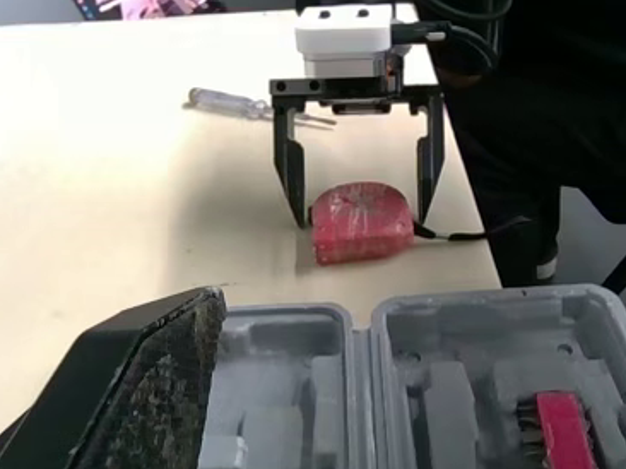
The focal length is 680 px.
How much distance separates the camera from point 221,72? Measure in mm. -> 598 mm.
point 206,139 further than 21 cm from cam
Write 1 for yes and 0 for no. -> 1
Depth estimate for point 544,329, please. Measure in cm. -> 30.8 cm.
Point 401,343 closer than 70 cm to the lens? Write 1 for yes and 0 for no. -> 1
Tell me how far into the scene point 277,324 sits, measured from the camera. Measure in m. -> 0.324 m.
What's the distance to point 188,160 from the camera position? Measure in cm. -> 48.2 cm.
